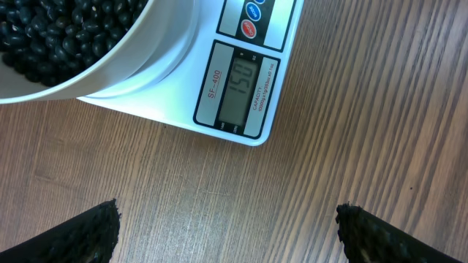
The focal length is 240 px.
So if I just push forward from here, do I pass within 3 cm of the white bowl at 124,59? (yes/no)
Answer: no
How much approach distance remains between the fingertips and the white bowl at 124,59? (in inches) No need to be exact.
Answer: 2 in
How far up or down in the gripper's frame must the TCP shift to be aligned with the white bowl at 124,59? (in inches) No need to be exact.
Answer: up by 2 in
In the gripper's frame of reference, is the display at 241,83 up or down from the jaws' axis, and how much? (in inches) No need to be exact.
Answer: up by 1 in
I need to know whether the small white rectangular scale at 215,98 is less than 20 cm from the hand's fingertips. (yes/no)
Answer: yes
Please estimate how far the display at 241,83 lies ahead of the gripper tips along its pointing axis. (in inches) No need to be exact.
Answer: 5 in
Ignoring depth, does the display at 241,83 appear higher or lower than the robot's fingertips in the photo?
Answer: higher
